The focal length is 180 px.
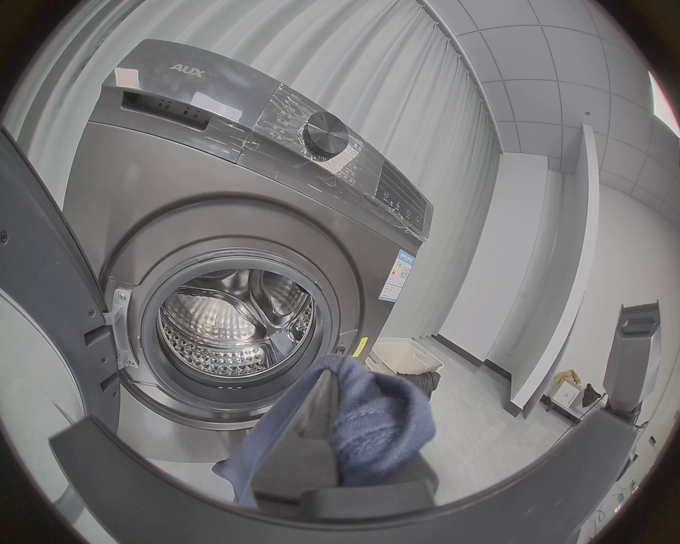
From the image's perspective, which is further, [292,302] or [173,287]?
[292,302]

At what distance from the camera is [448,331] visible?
209.6 centimetres

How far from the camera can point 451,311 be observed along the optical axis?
2.123 meters

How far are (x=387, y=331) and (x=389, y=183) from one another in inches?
55.63

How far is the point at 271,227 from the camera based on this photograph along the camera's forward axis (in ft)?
0.747

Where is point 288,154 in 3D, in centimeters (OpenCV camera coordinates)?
(-6.1, -13.7, 19.2)

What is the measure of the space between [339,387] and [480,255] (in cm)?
261.2

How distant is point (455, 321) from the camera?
80.87 inches

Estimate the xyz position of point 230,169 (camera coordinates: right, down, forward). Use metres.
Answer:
(-0.120, -0.111, 0.168)

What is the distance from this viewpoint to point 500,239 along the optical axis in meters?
1.814

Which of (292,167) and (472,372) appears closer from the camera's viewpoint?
(292,167)

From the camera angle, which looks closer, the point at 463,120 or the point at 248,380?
the point at 248,380

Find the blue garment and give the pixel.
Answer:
(381, 417)

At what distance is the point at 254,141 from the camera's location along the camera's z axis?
0.166 meters

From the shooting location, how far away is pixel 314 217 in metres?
0.242

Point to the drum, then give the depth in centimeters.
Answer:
(227,319), 50.8 centimeters

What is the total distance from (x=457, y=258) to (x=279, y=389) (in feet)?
6.569

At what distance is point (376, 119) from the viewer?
30.84 inches

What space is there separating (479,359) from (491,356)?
243mm
